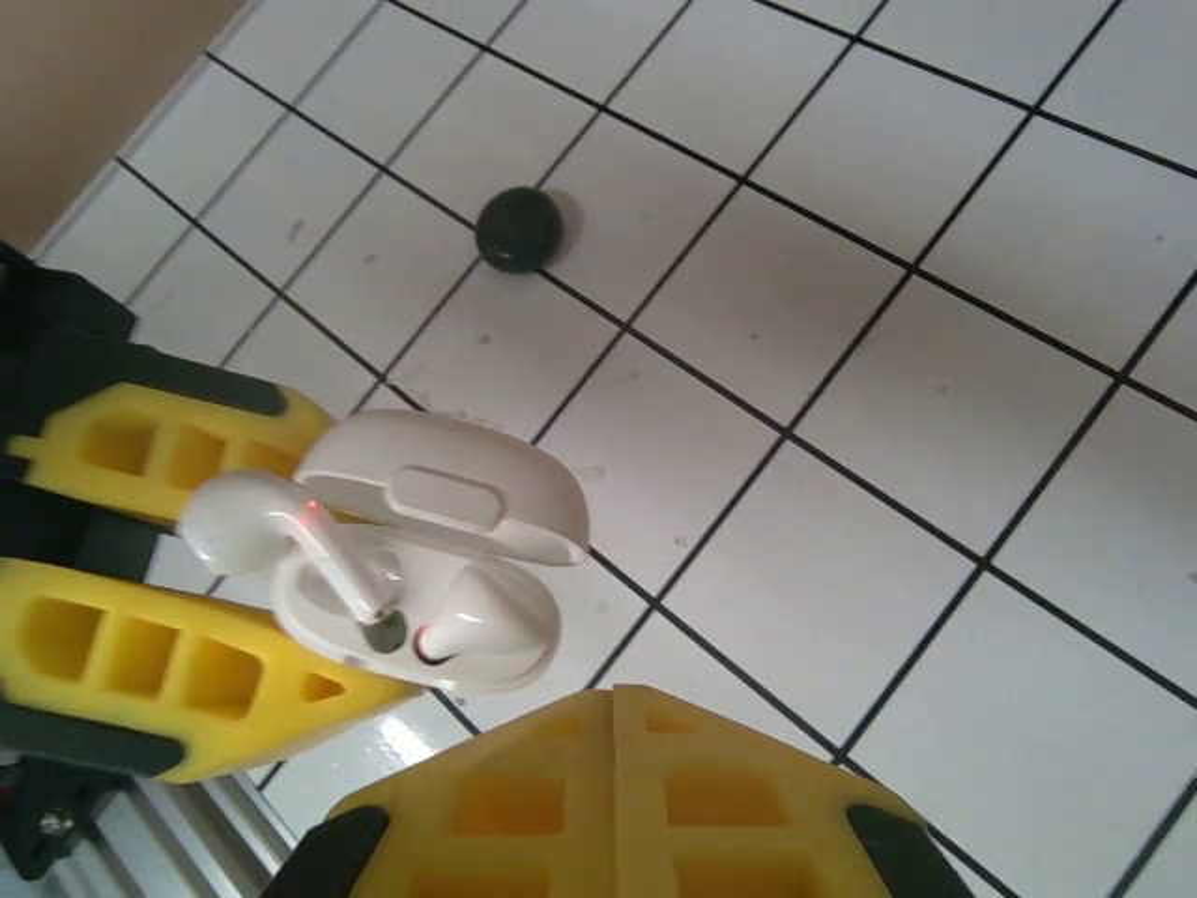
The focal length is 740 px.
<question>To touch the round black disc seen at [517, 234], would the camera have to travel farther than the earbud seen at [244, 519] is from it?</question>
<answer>yes</answer>
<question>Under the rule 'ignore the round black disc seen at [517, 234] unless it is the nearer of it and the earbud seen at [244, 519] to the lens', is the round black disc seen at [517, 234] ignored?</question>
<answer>yes</answer>
